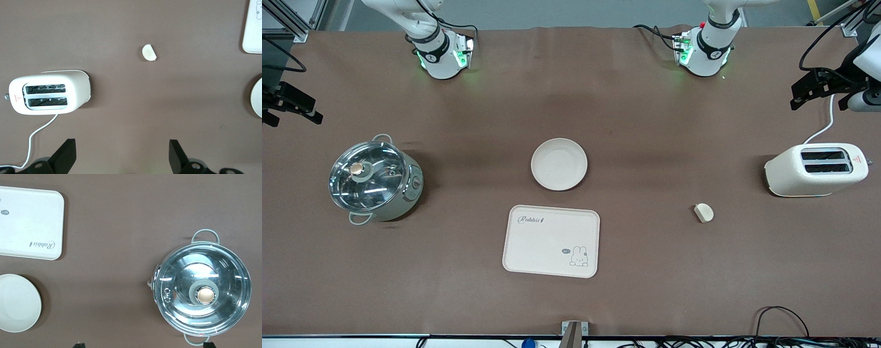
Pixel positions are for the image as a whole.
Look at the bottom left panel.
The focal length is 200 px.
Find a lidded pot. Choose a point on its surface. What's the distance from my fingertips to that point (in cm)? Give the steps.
Where the fingertips would meet: pixel (144, 346), depth ≈ 16.4 cm
Lidded pot: pixel (204, 288), depth ≈ 45.6 cm
Ahead = object depth − fingertip depth = 45.6 − 16.4 = 29.2 cm
Right of the fingertips ≈ 11.7 cm
Down from the fingertips ≈ -2.8 cm
Distance = √(ahead² + right² + down²) = √(29.2² + 11.7² + (-2.8)²) = 31.6 cm
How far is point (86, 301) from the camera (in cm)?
66.2
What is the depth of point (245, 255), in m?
0.61
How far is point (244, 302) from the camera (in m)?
0.51
